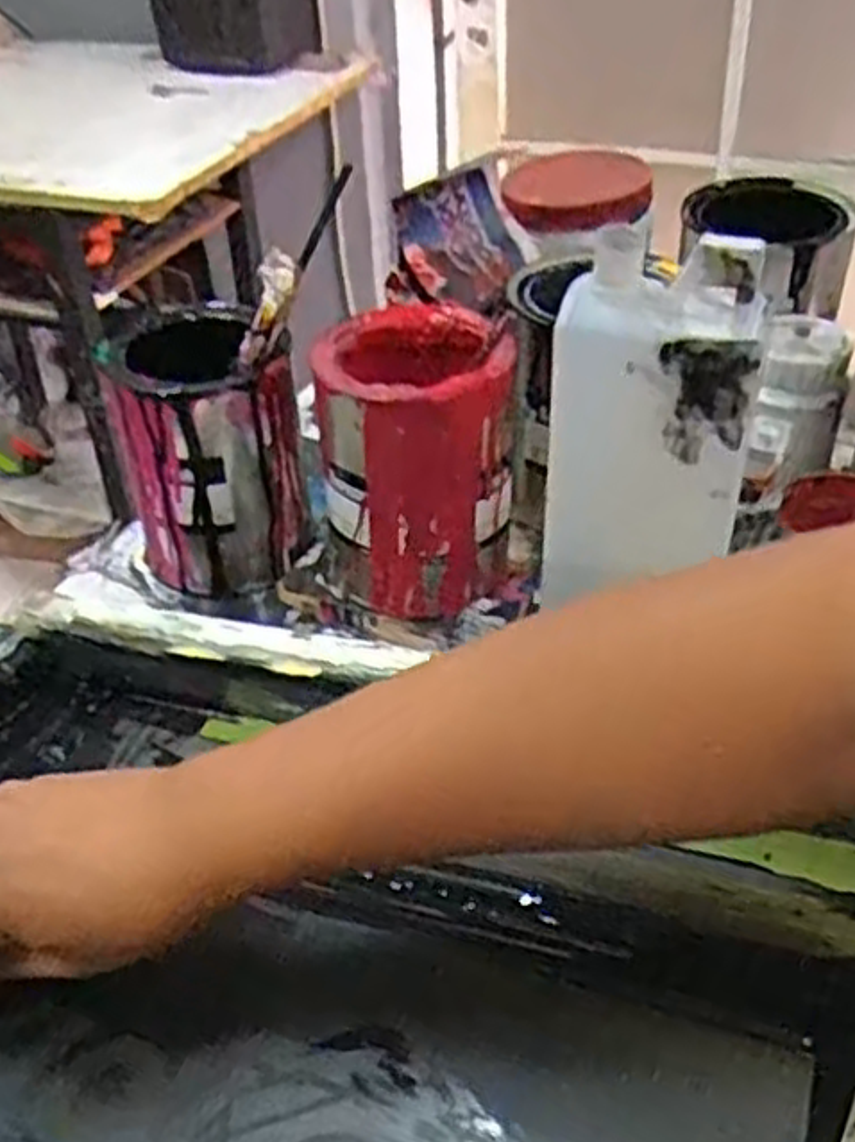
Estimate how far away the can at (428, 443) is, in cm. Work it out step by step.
Edges: (416, 300), (414, 622)
Actual size ~ 18.5 cm
Size in pixels = sqrt((416 - 414)**2 + (622 - 300)**2) = 322 px
Focal length ~ 1120 px
Distance from the camera = focal length * actual size / size in pixels = 1120 * 18.5 / 322 = 64.3 cm
